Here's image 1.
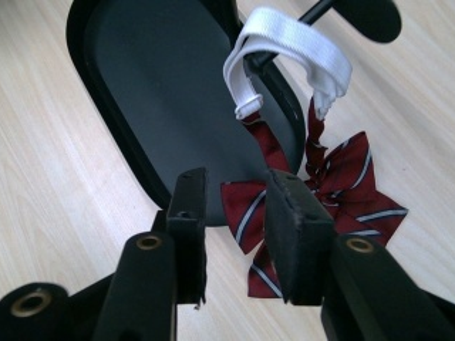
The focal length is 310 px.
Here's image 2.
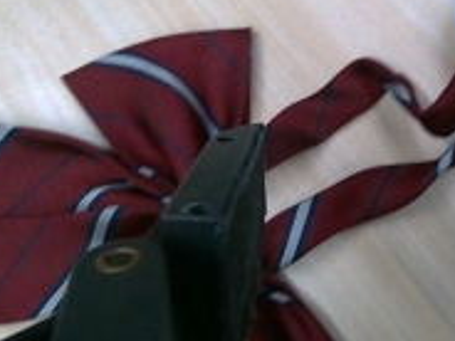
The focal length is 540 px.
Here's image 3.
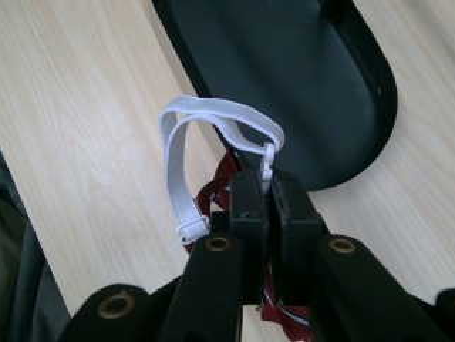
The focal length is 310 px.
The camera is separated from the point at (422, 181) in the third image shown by 27.2 centimeters.
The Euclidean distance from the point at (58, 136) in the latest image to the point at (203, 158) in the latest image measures 14.4 centimeters.
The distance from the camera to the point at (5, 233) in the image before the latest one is 18.1 centimeters.
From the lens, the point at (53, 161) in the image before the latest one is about 17.8 centimeters away.
